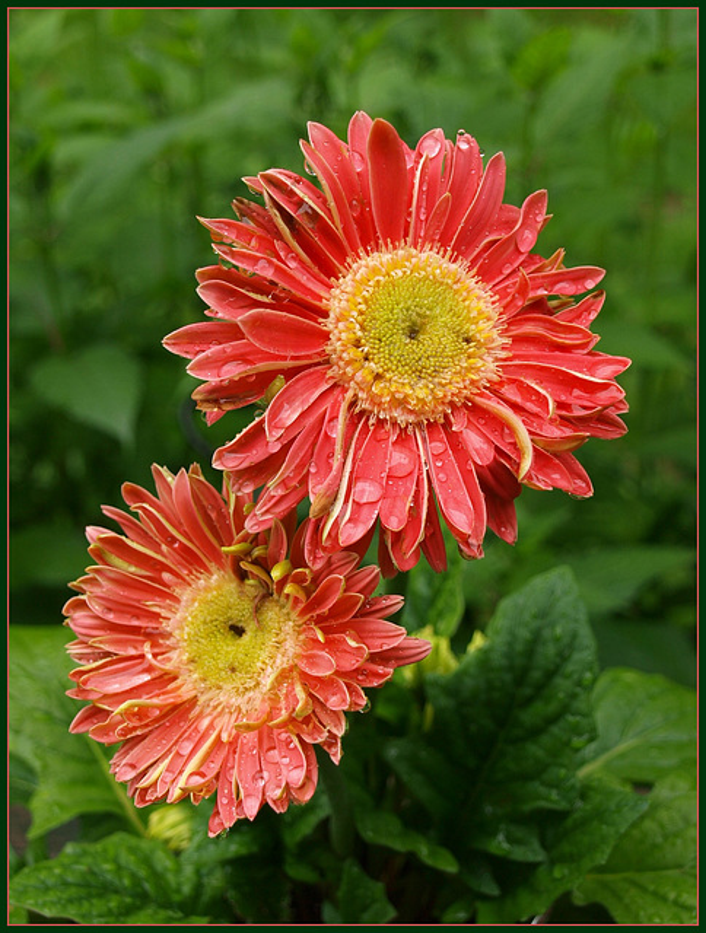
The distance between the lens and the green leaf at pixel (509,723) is 34 centimetres.
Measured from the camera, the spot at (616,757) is 37 centimetres away.
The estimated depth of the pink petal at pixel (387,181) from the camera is 28 centimetres.
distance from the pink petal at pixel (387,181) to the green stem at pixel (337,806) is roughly 13 centimetres
